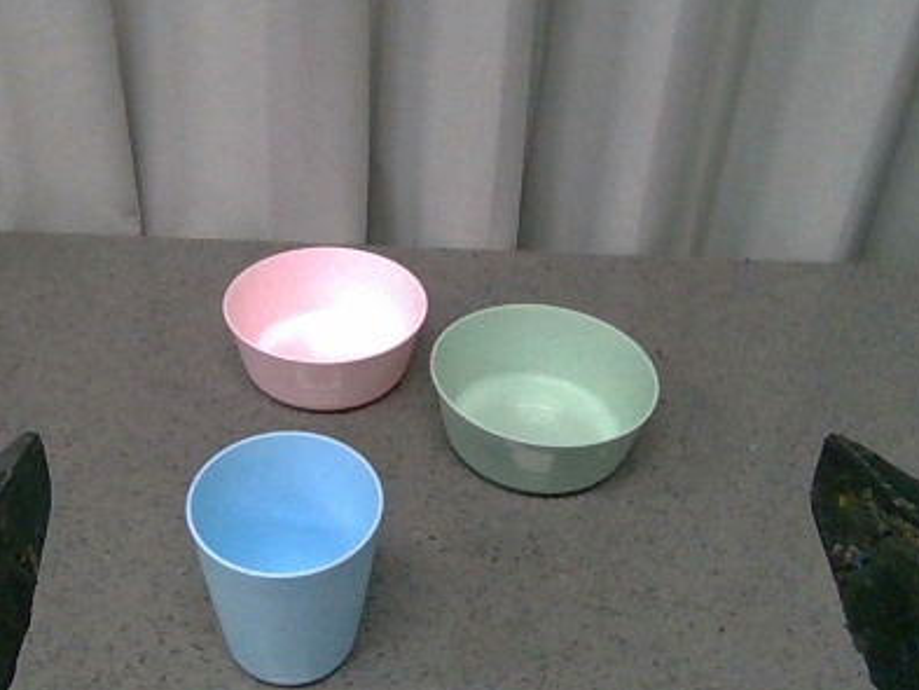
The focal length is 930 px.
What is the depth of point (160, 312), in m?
0.624
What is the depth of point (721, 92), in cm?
67.1
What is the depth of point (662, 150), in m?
0.663
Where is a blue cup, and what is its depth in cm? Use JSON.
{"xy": [284, 506], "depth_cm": 41.4}
